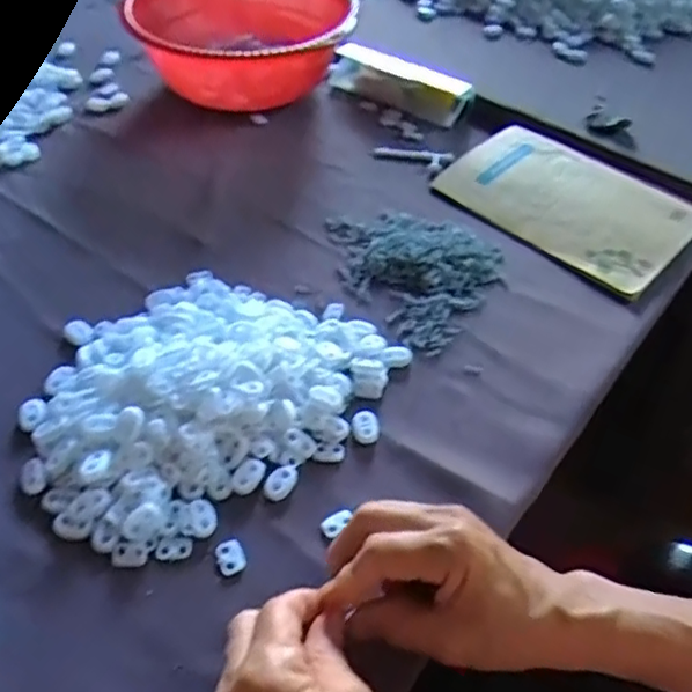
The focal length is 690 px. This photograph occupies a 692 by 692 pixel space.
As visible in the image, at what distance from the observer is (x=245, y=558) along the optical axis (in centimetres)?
38.8

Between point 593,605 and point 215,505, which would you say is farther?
point 215,505

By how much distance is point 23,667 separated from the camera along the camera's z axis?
1.145 ft

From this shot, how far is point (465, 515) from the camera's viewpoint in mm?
354

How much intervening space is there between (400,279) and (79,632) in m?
0.327

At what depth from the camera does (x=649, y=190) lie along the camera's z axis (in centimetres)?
62.2

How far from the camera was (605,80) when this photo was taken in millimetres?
751

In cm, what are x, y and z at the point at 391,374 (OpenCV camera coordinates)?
(3.2, 2.0, 48.4)

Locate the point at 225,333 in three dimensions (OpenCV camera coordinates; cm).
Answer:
(-8.4, -0.9, 47.6)

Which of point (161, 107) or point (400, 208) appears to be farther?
point (161, 107)

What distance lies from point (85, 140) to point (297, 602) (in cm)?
53.5

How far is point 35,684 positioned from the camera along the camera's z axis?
0.344 metres

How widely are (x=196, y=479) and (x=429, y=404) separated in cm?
16.3

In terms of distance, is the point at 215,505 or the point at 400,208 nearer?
the point at 215,505

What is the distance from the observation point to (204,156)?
0.664 metres

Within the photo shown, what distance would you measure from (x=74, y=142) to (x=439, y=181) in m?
0.362

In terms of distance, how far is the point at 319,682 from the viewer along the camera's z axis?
0.304 metres

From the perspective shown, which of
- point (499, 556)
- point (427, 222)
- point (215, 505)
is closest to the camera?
point (499, 556)

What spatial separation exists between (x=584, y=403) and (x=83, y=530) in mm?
325

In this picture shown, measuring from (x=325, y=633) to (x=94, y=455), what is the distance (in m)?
0.173

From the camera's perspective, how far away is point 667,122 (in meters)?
0.696

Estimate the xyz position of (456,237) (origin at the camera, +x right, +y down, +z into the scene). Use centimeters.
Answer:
(9.2, -9.0, 57.2)

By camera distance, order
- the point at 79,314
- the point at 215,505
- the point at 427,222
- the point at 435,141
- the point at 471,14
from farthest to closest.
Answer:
the point at 471,14, the point at 435,141, the point at 427,222, the point at 79,314, the point at 215,505
